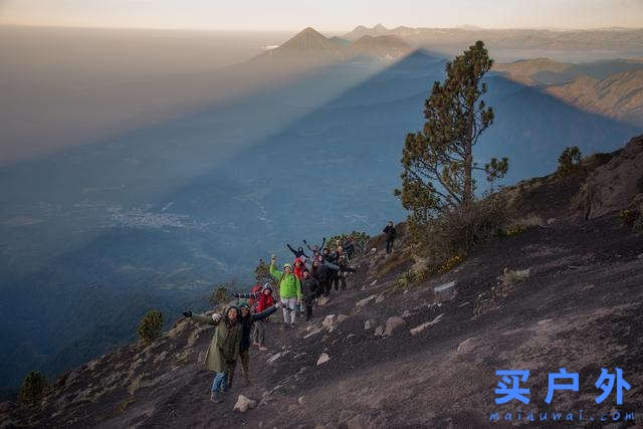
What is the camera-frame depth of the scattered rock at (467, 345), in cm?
685.4
